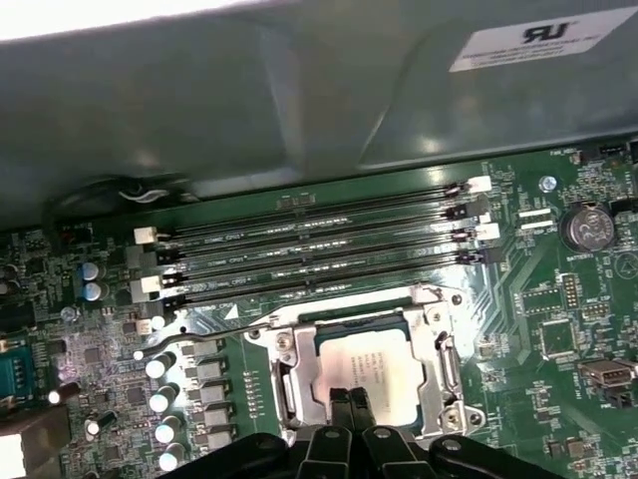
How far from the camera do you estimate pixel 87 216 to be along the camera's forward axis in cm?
17.9

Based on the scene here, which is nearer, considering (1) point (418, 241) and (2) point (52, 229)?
(2) point (52, 229)

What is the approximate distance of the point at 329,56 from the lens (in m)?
0.07

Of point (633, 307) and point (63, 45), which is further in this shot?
point (633, 307)

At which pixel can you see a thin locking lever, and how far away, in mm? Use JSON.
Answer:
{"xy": [213, 335], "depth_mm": 160}

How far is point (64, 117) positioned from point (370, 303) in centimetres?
13.5

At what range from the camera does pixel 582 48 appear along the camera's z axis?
0.09 m

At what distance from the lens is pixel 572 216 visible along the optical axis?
18.0 cm

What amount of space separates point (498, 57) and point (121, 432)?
7.98 inches

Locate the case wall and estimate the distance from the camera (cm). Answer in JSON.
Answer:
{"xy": [299, 99], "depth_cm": 9.2}

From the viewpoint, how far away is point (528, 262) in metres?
0.18

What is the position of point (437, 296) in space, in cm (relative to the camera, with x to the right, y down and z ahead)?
(5.4, 2.4, 17.9)

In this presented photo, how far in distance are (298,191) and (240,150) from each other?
5.3 cm

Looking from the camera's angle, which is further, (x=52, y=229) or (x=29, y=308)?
(x=29, y=308)

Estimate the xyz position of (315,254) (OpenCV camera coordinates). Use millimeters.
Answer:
(-1, 5, 180)

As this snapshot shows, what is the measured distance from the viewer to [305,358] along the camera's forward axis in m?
0.17

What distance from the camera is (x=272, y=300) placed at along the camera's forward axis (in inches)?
7.10

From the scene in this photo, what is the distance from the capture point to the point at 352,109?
10.2cm

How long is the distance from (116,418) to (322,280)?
0.11 meters

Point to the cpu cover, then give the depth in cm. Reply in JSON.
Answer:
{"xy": [444, 353], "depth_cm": 17.6}
